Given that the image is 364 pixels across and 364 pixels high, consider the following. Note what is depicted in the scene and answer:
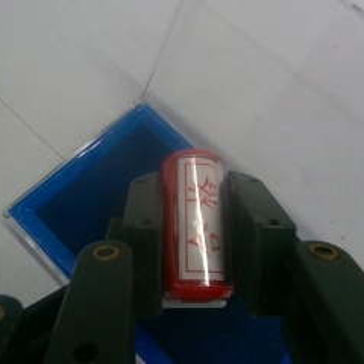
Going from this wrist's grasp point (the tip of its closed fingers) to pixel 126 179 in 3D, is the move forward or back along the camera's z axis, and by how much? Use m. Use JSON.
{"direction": "forward", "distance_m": 0.039}

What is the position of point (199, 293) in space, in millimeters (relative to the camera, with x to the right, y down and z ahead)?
(4, 29, 87)

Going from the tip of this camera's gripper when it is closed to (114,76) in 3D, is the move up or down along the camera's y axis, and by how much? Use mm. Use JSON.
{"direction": "up", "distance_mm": 69}

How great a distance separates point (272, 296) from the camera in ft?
0.257

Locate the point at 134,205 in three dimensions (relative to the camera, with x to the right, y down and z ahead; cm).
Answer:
(-1.3, 0.6, 8.7)

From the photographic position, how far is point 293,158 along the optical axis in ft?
0.612

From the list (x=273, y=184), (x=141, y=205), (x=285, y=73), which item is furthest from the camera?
(x=285, y=73)

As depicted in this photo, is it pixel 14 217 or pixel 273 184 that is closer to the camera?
pixel 14 217

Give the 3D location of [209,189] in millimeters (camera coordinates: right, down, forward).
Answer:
(8, 2, 99)

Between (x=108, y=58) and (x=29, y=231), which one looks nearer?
(x=29, y=231)

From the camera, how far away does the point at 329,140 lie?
7.66 inches

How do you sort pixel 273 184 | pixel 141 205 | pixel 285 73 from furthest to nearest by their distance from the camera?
pixel 285 73, pixel 273 184, pixel 141 205

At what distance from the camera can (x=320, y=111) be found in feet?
0.660

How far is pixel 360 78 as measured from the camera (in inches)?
8.49

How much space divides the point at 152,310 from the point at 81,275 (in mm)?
24

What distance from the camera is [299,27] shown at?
0.224 metres

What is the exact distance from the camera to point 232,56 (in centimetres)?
20.6

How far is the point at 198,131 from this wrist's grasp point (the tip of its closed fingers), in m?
0.080

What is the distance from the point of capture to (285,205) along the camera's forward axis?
0.176 metres

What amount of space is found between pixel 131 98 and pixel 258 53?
0.087 meters

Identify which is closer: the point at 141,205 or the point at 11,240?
the point at 141,205

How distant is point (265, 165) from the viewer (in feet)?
0.598

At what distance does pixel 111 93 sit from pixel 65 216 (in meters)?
0.079

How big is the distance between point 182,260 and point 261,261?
0.022 m

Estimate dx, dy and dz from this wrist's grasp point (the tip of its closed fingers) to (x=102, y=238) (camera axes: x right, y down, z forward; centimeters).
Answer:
(-3.7, 1.6, 2.8)

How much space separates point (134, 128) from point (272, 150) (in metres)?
0.078

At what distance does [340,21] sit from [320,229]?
0.152 meters
